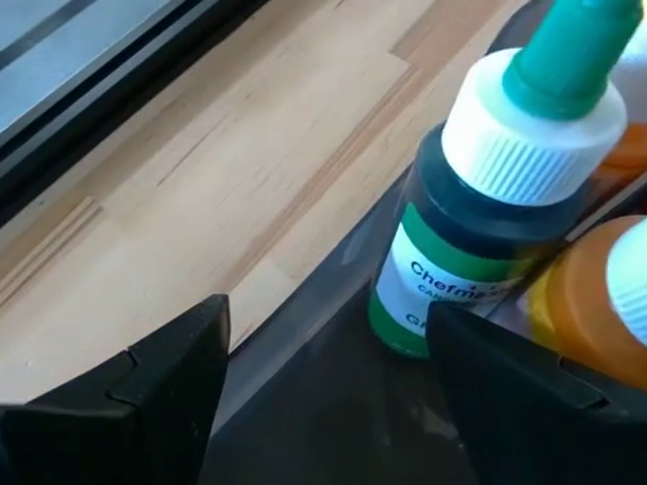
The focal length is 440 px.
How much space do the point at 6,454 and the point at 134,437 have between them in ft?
0.075

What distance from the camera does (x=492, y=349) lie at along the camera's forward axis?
8.1 cm

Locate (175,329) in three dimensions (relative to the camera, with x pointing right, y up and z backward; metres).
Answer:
(-0.029, -0.017, -0.083)

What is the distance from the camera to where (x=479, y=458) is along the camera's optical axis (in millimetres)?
86

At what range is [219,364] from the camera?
93 millimetres

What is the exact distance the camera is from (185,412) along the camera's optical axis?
0.073 meters

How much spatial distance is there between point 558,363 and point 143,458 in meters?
0.067

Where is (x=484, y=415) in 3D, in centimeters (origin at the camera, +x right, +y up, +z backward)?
(3.0, -3.3, -8.4)

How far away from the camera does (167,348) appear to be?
0.243 feet

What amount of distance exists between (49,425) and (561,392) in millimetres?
66

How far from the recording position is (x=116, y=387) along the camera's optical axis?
60mm

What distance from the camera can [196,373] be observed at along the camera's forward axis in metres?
0.078

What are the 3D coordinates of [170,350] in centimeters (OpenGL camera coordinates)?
(-2.6, -1.9, -7.3)

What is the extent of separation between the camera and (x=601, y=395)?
0.211 feet

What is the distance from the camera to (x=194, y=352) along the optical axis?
0.254 feet
